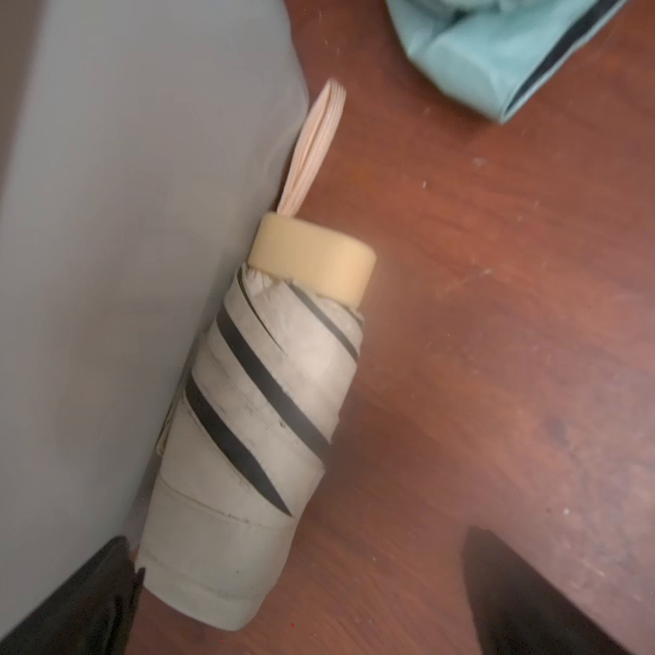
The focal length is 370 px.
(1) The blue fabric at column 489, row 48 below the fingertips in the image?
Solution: no
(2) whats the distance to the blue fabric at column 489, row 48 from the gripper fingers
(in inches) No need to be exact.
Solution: approximately 6 in
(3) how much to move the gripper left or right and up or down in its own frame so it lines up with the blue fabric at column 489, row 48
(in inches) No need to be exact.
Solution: right: 2 in; up: 4 in
